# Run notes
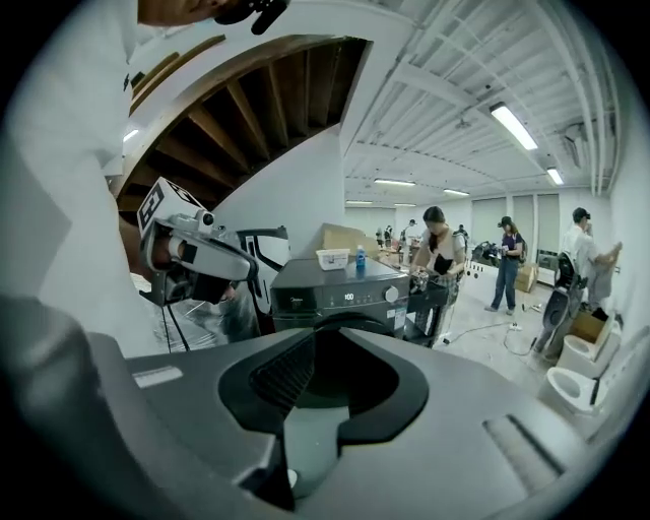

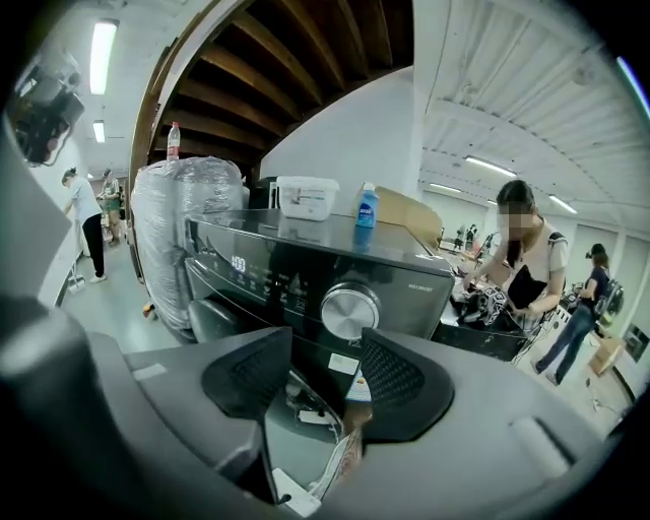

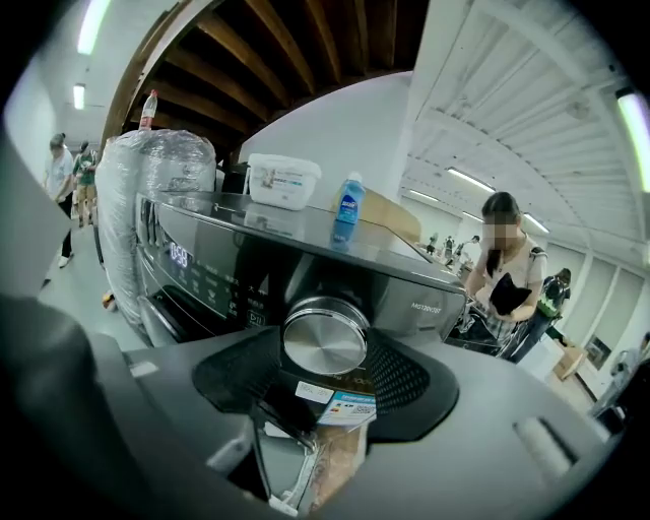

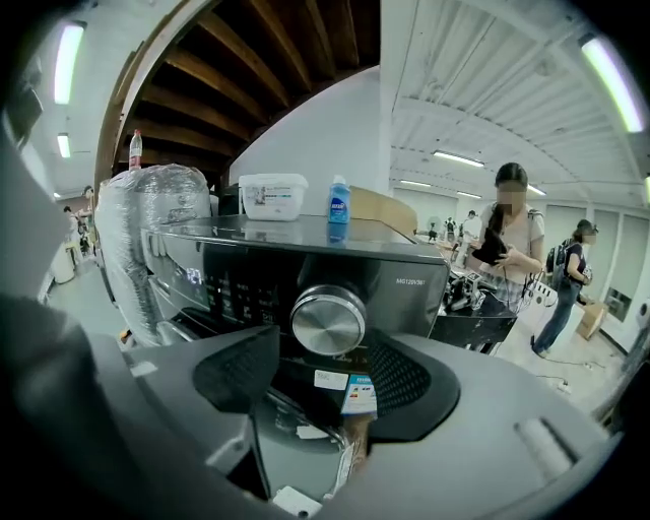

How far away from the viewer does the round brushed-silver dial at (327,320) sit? That's 11 cm.
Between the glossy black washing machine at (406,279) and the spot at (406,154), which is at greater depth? The farther one is the spot at (406,154).
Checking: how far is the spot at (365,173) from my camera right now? Estimated at 140 cm.
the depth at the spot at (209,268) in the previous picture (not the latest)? It's 12 cm away.
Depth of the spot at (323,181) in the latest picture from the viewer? Maybe 148 cm.
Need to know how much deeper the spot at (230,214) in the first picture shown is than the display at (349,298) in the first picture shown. The spot at (230,214) in the first picture shown sits 119 cm further back.
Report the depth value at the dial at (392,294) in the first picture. Maybe 59 cm.
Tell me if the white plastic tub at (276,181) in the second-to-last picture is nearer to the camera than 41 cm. Yes
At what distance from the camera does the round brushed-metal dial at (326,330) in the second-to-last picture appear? It's about 9 cm away.
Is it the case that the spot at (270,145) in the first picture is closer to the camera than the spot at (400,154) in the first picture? Yes
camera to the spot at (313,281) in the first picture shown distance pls Somewhere near 62 cm.
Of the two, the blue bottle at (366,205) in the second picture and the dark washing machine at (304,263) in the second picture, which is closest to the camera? The dark washing machine is closer to the camera.
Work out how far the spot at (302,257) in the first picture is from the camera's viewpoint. 204 cm, roughly.
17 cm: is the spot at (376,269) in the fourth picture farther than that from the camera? No
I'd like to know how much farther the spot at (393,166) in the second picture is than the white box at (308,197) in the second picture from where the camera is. The gap is 95 cm.
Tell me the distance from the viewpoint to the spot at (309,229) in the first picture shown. I'd estimate 198 cm.
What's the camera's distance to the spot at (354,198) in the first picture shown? 500 cm.
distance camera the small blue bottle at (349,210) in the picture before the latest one Roughly 33 cm.
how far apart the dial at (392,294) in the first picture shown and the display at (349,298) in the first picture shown Looks like 18 cm.
